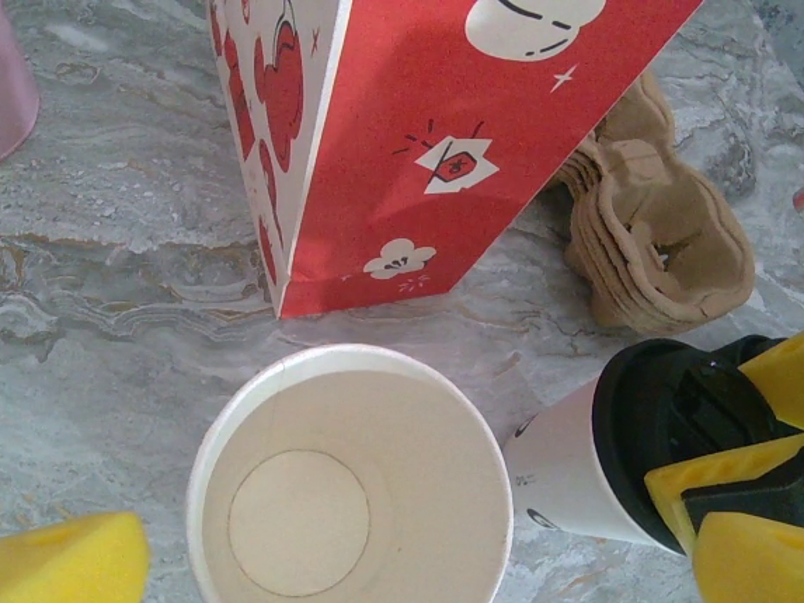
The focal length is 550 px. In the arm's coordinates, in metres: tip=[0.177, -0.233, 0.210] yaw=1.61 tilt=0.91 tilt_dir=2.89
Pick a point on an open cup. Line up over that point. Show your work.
Open cup: at (350, 505)
Where the gripper would land: (287, 560)
Offset right in the picture ≈ 0.025 m
Offset up in the picture ≈ 0.023 m
Picture right, in the arm's axes = (cos(yaw), sin(yaw)) = (cos(1.61), sin(1.61)) = (-0.039, 0.999)
Picture up, in the arm's axes = (-sin(yaw), cos(yaw)) = (-0.999, -0.039)
Move = offset right × picture right + offset up × picture up = 0.025 × (-0.039, 0.999) + 0.023 × (-0.999, -0.039) = (-0.024, 0.024) m
Target = tip + move = (0.177, -0.233) + (-0.024, 0.024) = (0.153, -0.209) m
Length of the move = √((-0.024)² + 0.024²) = 0.034 m
Lined up before moving (within 0.02 m)? 0.034 ≥ 0.02, so no
